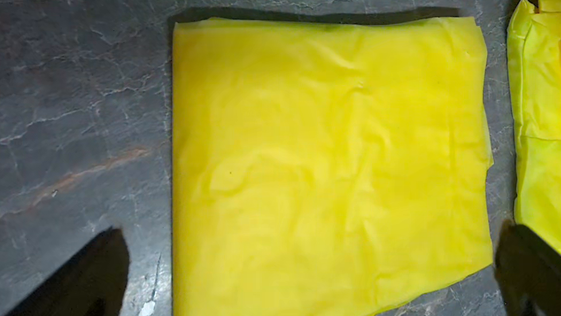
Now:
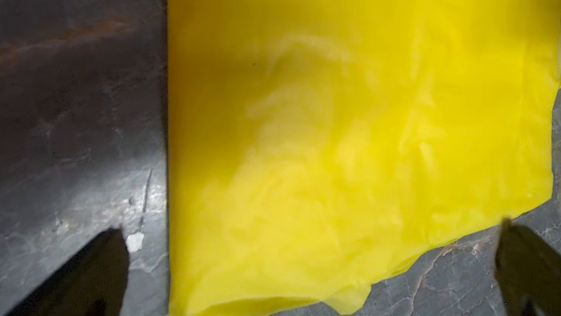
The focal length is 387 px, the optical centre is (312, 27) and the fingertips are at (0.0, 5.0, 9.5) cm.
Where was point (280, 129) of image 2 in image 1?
[250, 218]
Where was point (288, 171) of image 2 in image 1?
[257, 249]
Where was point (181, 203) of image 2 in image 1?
[180, 277]
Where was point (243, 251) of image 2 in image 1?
[226, 313]
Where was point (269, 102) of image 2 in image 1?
[242, 199]
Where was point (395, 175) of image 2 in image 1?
[344, 248]
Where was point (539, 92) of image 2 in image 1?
[467, 172]
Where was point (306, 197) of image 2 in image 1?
[273, 269]
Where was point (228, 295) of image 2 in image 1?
out of view
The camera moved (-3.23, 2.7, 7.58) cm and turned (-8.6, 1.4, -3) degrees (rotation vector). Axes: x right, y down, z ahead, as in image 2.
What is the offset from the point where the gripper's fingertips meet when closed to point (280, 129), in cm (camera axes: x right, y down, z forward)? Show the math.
In image 1: (250, 218)
Lens distortion: small
Corrected for the turn = (250, 218) rotated by (8.6, -1.4, 3) degrees = (236, 147)
Disparity in x = 236 - 280 = -44 px
Pixels from centre = 236 - 312 = -76 px
Depth = (focal length * move right - pixels from centre * move ahead) / disparity = (387 * (-3.23) - (-76) * 7.58) / (-44) = (-1250.01 - (-576.08)) / (-44) = -673.93 / (-44) = 15.3 cm
Right of the camera ≈ -1.3 cm
Down from the camera ≈ 3.8 cm
Offset = (right, down, depth) - fingertips = (-1.3, 3.8, 15.3) - (0.0, 5.0, 9.5) = (-1.3, -1.2, 5.8) cm
Would the fingertips close on that exact spot? no
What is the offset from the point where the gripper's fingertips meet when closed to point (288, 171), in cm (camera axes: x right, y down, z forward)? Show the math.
In image 1: (257, 249)
Lens distortion: small
Corrected for the turn = (257, 249) rotated by (8.6, -1.4, 3) degrees = (242, 175)
Disparity in x = 242 - 288 = -46 px
Pixels from centre = 242 - 312 = -70 px
Depth = (focal length * move right - pixels from centre * move ahead) / disparity = (387 * (-3.23) - (-70) * 7.58) / (-46) = (-1250.01 - (-530.6)) / (-46) = -719.41 / (-46) = 15.6 cm
Right of the camera ≈ -1.0 cm
Down from the camera ≈ 5.4 cm
Offset = (right, down, depth) - fingertips = (-1.0, 5.4, 15.6) - (0.0, 5.0, 9.5) = (-1.0, 0.4, 6.1) cm
Would the fingertips close on that exact spot? no
